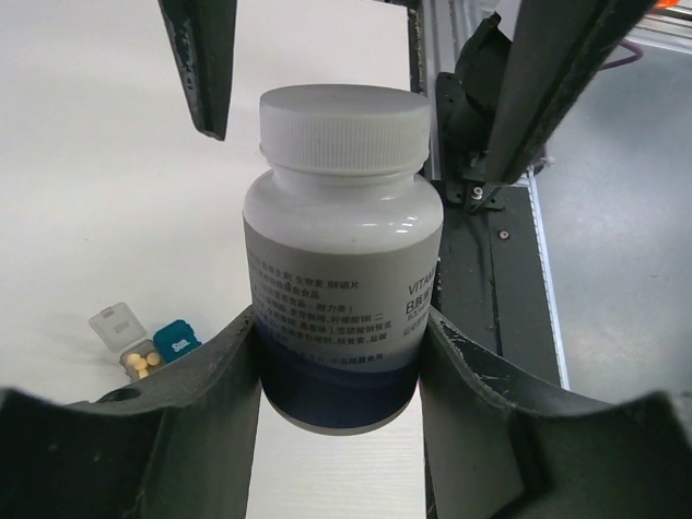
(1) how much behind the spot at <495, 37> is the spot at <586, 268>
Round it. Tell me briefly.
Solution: My estimate is 9 cm.
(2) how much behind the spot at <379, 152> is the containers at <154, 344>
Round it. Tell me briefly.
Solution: My estimate is 26 cm.
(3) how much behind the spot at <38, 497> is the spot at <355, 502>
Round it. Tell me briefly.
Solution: My estimate is 29 cm.
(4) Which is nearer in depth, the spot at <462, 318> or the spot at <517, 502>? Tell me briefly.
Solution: The spot at <517, 502> is closer.
